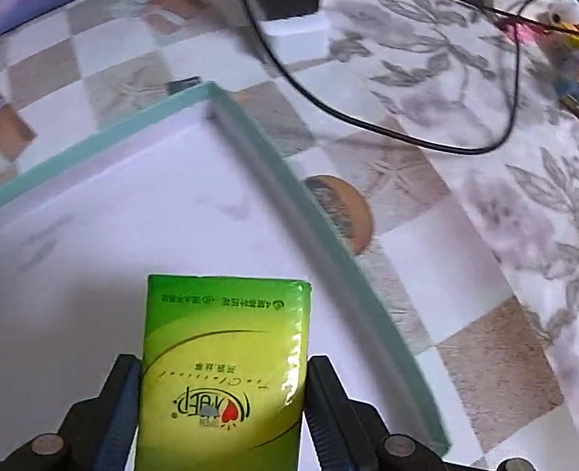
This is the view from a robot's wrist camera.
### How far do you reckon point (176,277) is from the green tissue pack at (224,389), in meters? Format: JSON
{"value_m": 0.033}

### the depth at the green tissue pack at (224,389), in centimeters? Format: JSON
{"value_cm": 10.5}

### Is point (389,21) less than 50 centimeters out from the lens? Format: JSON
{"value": true}

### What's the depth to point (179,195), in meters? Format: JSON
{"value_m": 0.231}

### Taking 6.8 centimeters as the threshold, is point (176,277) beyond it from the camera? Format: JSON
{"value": true}

